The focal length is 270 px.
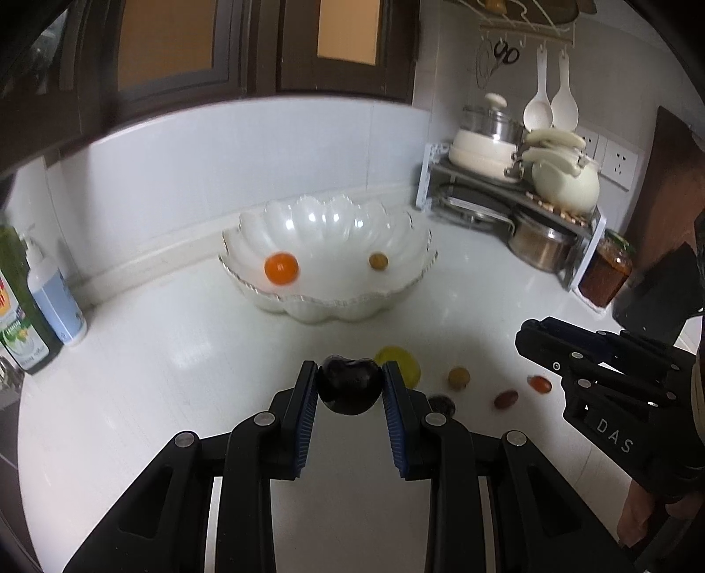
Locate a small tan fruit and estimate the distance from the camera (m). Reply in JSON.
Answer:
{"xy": [378, 260], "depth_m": 0.375}

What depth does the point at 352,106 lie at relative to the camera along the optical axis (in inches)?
16.00

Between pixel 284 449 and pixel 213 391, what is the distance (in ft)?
0.675

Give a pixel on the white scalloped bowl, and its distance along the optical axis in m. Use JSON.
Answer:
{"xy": [326, 303], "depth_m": 0.244}

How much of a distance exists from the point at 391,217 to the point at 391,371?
0.348 meters

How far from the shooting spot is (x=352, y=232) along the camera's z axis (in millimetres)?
440

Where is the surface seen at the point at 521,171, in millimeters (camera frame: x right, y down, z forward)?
(349, -259, 425)

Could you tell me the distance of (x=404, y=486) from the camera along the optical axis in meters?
0.177

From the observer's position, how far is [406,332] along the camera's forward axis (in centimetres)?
30.9

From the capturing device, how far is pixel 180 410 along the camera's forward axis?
0.208 metres

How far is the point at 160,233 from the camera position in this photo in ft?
1.122

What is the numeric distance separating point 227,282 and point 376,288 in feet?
0.692

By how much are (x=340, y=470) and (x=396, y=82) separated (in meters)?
0.716

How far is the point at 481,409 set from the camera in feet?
0.758

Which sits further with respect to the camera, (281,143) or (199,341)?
(281,143)

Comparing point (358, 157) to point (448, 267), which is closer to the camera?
point (448, 267)

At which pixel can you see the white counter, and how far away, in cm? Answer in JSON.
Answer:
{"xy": [176, 375], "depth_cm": 23.7}

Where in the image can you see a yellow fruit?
(403, 359)

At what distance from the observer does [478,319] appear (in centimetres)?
33.1

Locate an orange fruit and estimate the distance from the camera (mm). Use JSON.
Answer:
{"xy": [282, 268], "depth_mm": 334}

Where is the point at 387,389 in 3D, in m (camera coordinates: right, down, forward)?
(0.014, 0.035, 0.100)

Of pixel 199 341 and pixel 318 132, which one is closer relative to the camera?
pixel 199 341
